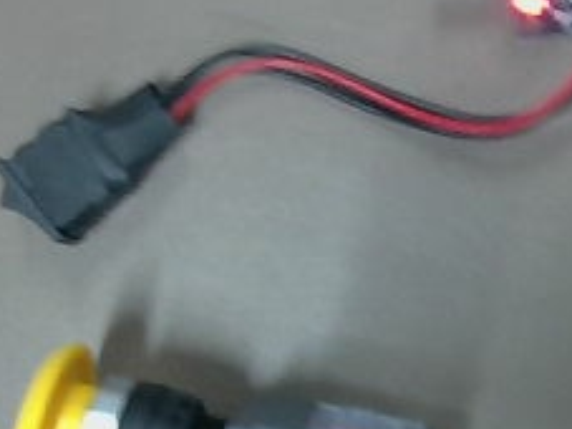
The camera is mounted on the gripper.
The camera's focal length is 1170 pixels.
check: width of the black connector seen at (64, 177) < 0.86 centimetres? No.
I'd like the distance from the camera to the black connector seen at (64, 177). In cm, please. About 24.0 centimetres.
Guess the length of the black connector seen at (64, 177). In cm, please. About 3.6 centimetres.
